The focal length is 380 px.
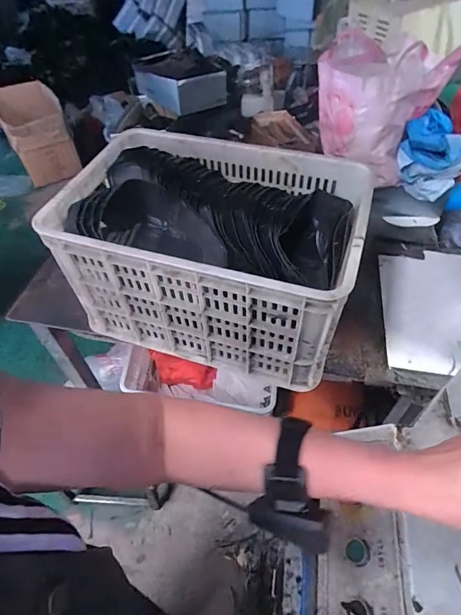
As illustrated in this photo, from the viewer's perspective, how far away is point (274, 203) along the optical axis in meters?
0.73

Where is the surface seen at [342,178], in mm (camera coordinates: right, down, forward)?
(214, -247, 726)

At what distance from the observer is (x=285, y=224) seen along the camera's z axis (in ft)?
2.32

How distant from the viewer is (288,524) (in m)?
0.33

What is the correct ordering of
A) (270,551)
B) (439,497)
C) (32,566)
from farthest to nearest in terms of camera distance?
(270,551) > (439,497) > (32,566)

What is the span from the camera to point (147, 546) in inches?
47.04

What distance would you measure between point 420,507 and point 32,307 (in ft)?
2.85

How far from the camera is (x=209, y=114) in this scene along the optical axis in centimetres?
125.8

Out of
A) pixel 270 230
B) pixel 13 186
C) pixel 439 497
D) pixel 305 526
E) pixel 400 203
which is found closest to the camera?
pixel 439 497

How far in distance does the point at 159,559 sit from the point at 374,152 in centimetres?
130.2

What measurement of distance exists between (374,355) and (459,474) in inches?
21.07

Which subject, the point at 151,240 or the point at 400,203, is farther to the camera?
the point at 400,203

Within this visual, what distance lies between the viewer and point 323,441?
1.020 feet

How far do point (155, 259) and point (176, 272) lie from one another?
3.7 cm

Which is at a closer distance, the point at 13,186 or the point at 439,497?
the point at 439,497

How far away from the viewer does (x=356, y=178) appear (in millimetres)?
712

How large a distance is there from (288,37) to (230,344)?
6.508 ft

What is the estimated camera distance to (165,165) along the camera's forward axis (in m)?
0.74

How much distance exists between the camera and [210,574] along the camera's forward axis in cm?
114.6

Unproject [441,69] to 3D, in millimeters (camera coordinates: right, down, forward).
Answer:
(450, -506, 809)

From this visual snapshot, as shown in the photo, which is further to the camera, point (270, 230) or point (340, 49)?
point (340, 49)

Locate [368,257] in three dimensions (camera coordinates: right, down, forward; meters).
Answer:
(0.340, -0.125, 0.940)

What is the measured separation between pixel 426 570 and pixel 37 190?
248.0cm
